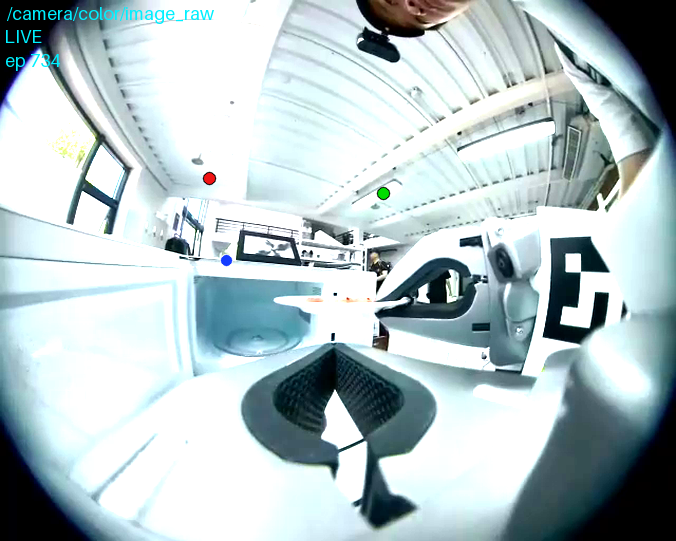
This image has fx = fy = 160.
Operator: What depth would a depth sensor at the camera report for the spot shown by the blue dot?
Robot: The depth is 27 centimeters.
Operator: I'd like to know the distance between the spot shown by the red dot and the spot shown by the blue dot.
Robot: Roughly 366 centimeters.
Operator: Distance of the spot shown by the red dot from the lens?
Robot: The depth is 247 centimeters.
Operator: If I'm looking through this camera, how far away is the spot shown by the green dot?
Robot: It's about 245 centimeters away.
